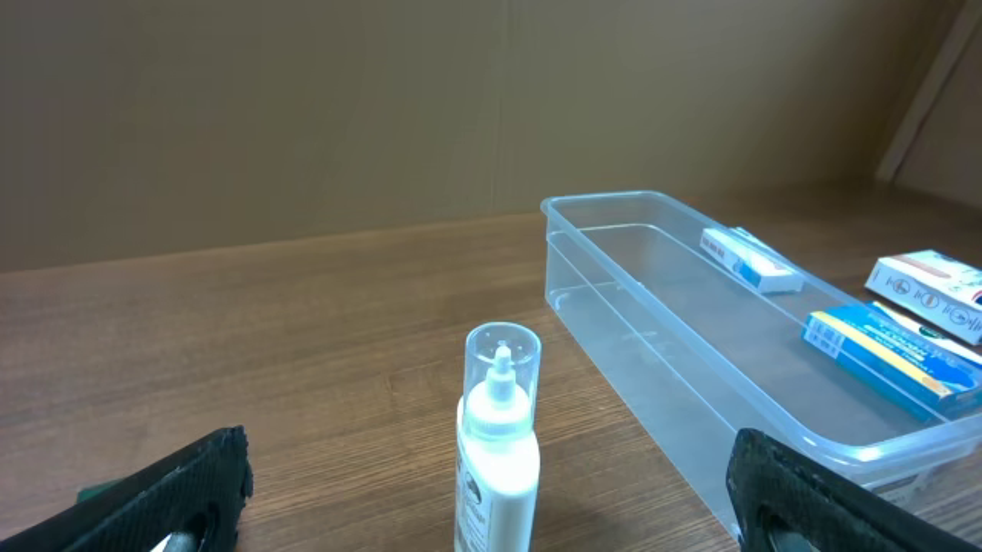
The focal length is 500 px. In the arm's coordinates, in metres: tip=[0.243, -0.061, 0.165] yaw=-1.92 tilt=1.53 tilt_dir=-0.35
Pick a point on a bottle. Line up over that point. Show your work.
Bottle: at (496, 407)
Spot straight below the gripper: below the picture
Gap right in the picture ≈ 0.004 m
Gap up in the picture ≈ 0.074 m
Picture right, in the arm's axes = (cos(yaw), sin(yaw)) = (cos(-1.92), sin(-1.92)) = (-0.342, -0.940)
Picture up, in the arm's axes = (-sin(yaw), cos(yaw)) = (0.940, -0.342)
Move = gap right * picture right + gap up * picture up = 0.004 * (-0.342, -0.940) + 0.074 * (0.940, -0.342) = (0.068, -0.029) m
Goal = tip + move = (0.243, -0.061) + (0.068, -0.029) = (0.311, -0.090) m
Distance to move = sqrt(0.068^2 + (-0.029)^2) = 0.074 m
Lined up already (within 0.02 m)? 0.074 >= 0.02, so no
